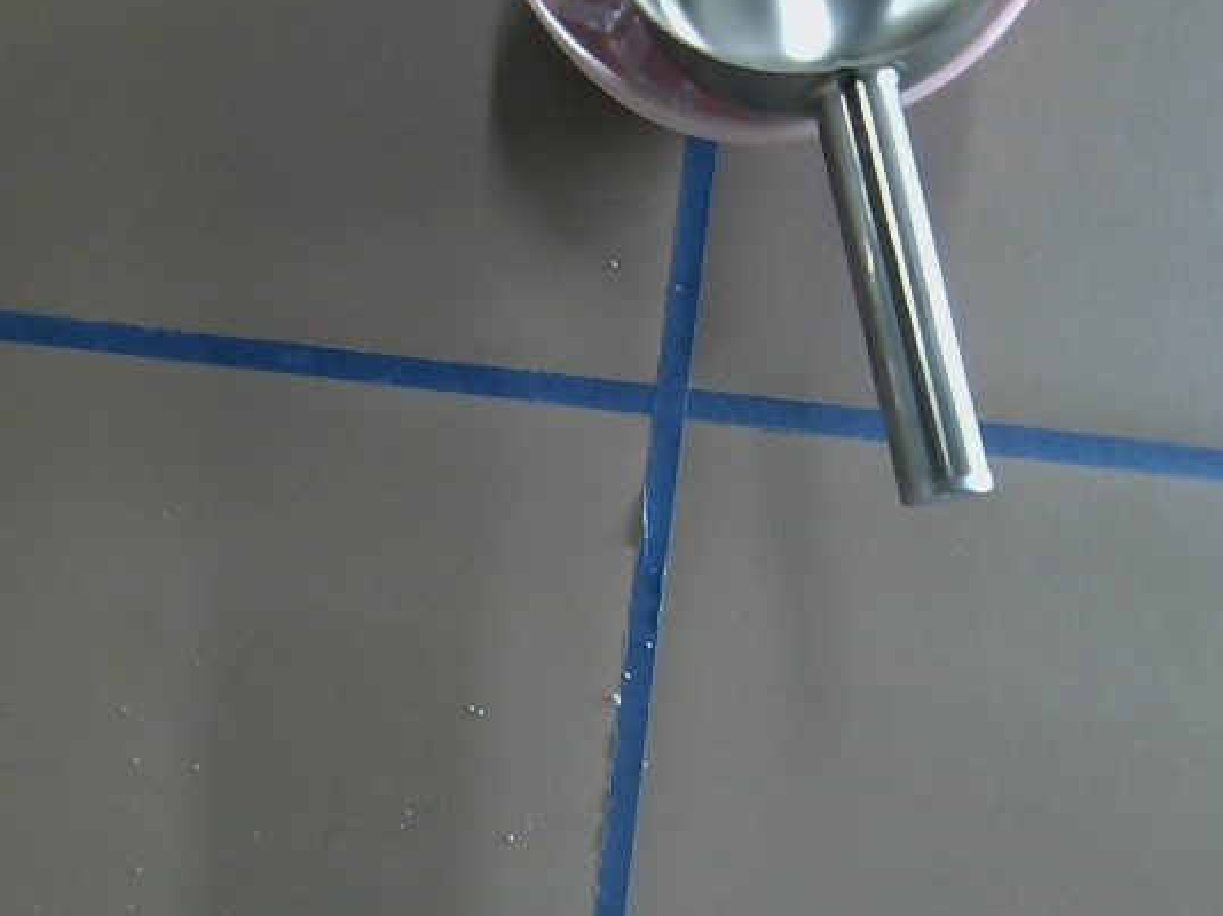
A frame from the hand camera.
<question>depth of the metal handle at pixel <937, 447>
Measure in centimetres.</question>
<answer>About 22.0 centimetres from the camera.</answer>
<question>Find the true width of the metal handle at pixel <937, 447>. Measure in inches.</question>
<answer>0.7 inches or so.</answer>
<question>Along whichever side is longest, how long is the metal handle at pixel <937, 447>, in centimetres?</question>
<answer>9.6 centimetres, roughly.</answer>
